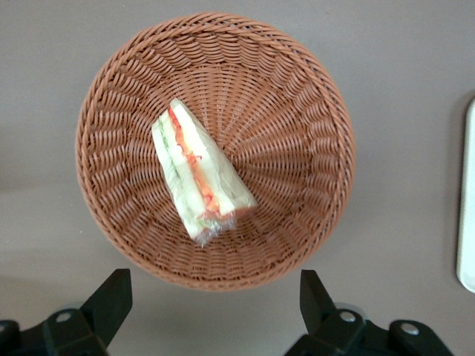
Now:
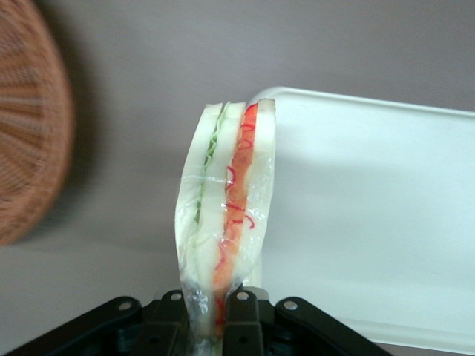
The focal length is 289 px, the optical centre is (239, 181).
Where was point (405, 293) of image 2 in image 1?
out of view
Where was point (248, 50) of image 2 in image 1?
[461, 59]
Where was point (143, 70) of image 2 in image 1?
[373, 97]
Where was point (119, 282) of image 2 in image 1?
[359, 282]
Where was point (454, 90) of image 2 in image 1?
out of view
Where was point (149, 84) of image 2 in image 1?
[378, 108]
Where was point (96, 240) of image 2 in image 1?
[338, 249]
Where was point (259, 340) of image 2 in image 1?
on the gripper
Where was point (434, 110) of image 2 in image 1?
out of view
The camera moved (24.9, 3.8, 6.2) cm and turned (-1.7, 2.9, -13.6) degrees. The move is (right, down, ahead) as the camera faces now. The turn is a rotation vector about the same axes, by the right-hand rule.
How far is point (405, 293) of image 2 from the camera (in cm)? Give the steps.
Same point in image 1: out of view, so can't triangulate
Estimated depth ≈ 32.4 cm
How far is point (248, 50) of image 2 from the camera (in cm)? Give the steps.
Same point in image 1: (461, 59)
Lens distortion: small
Corrected for the turn = (461, 59) rotated by (1.7, -2.9, 13.6) degrees = (463, 106)
Parallax in x = 463 - 248 = 215 px
Pixels from centre = 463 - 239 = 224 px
Depth = (focal length × move right - pixels from centre × move ahead) / parallax = (289 × 24.9 - 224 × 6.2) / 215 = (7196.1 - 1388.8) / 215 = 5807.3 / 215 = 27.0 cm
